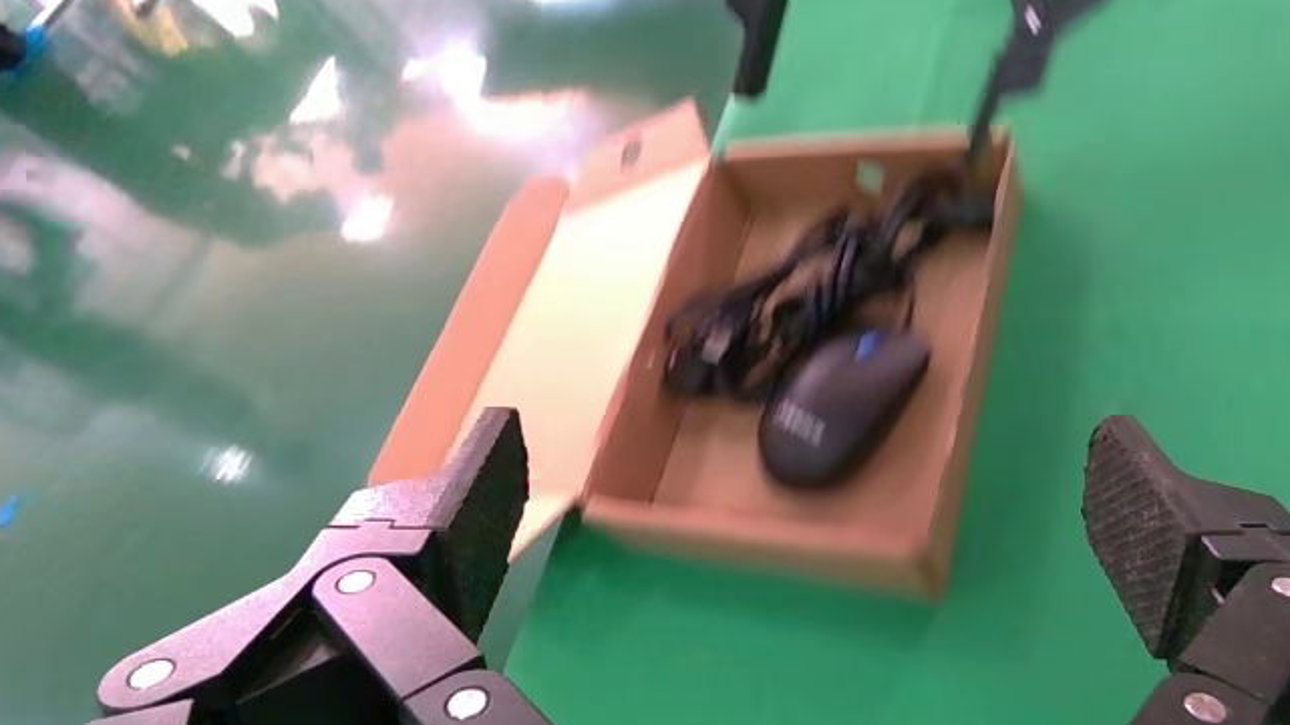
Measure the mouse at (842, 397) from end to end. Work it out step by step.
Physical size ≈ 10.2 cm
Edge pixels: (777, 480), (897, 330)
Size in the image = √((897 − 777)² + (480 − 330)²) = 192 px
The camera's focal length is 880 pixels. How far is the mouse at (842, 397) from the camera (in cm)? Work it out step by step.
Distance from the camera = focal length × physical size ÷ size in the image = 880 × 10.2 ÷ 192 = 46.8 cm
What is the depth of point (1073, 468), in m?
0.410
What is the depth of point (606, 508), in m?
0.455
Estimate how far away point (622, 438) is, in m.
0.476
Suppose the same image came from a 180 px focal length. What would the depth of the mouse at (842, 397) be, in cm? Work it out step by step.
Distance from the camera = focal length × physical size ÷ size in the image = 180 × 10.2 ÷ 192 = 9.6 cm
